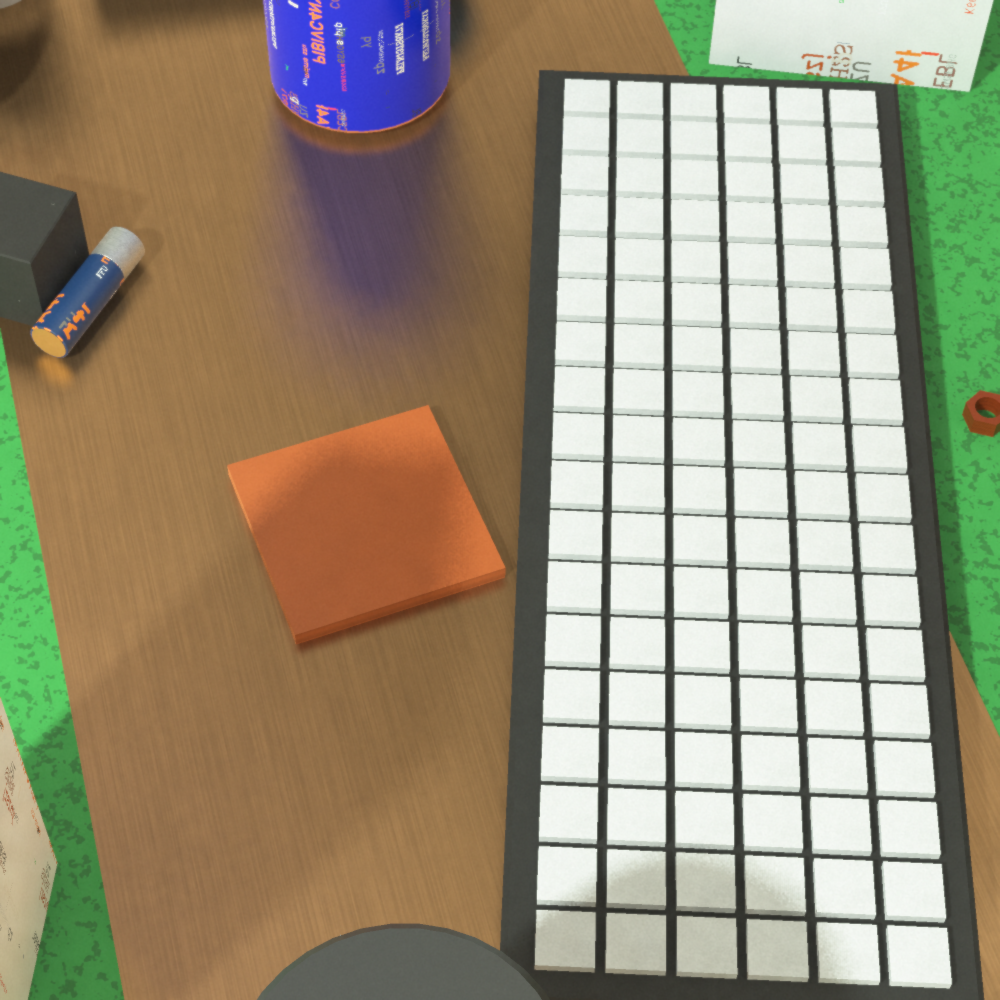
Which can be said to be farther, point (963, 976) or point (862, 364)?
point (862, 364)

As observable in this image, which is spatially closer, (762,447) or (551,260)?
(762,447)

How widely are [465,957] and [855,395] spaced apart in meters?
0.288

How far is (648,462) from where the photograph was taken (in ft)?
2.208

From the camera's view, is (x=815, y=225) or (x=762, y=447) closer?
(x=762, y=447)

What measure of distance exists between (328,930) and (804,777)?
141 millimetres

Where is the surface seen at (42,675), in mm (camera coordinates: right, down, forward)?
(-137, 53, 641)

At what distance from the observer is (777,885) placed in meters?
0.586

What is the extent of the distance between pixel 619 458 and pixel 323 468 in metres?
0.094

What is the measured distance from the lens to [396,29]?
2.410 ft

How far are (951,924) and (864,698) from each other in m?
0.073

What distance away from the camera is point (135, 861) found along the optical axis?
1.988 feet

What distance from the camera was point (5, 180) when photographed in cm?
71.2

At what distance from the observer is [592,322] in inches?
27.81

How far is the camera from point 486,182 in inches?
30.00

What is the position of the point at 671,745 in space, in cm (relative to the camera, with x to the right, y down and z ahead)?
(4.9, 7.0, 61.4)

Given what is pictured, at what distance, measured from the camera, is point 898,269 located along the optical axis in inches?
28.42
